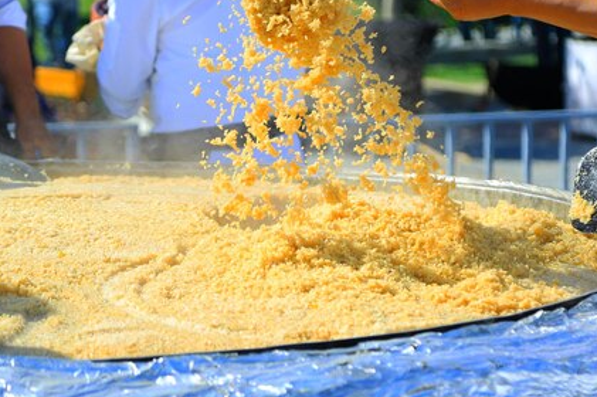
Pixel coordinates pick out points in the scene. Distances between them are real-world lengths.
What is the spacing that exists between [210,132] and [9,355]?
6.28 ft

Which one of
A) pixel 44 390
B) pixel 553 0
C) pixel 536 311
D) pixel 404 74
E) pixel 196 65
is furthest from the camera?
pixel 404 74

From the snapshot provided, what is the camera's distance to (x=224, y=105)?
332cm

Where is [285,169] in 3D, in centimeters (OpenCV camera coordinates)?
(-3, -6, 234)

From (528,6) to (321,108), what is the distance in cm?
47

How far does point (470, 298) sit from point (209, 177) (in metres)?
1.30

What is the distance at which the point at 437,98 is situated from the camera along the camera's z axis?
11387mm

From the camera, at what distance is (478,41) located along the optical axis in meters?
14.9

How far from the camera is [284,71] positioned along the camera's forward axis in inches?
131

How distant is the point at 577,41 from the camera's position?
30.5ft

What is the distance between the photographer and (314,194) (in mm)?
2591

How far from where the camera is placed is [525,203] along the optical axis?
2663 millimetres

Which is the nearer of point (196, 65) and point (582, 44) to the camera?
point (196, 65)

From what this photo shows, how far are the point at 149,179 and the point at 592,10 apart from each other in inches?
53.7

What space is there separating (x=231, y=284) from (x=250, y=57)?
56cm

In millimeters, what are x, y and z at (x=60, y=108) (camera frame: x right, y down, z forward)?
(-1936, -731, 8847)

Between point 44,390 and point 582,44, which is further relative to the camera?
point 582,44

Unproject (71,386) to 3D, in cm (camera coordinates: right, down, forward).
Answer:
(-30, 25, 144)

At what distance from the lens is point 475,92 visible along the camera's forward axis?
39.0 ft

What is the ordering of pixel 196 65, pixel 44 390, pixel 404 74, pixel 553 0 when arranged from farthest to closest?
pixel 404 74 → pixel 196 65 → pixel 553 0 → pixel 44 390

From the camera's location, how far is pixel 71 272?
2035 mm

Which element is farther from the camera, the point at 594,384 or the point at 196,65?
the point at 196,65

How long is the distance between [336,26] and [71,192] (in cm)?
92
